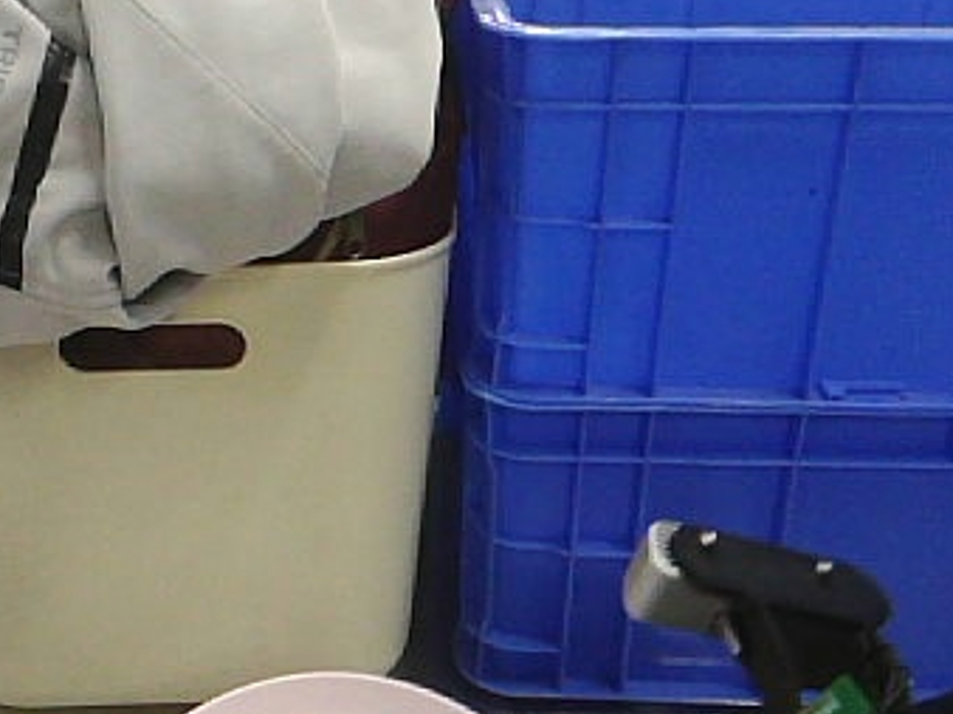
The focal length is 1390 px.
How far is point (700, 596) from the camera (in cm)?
40.6
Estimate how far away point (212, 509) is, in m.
0.610
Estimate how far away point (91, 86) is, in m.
0.442
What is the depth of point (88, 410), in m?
0.585
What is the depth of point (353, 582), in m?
0.632
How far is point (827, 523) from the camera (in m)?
0.632
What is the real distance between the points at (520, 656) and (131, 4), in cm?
36.6
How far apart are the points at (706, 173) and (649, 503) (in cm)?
15.1
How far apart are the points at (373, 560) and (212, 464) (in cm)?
8.8
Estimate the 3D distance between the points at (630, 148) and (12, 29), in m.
0.248
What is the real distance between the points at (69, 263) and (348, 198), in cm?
10.6
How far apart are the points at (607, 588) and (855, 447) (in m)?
0.127
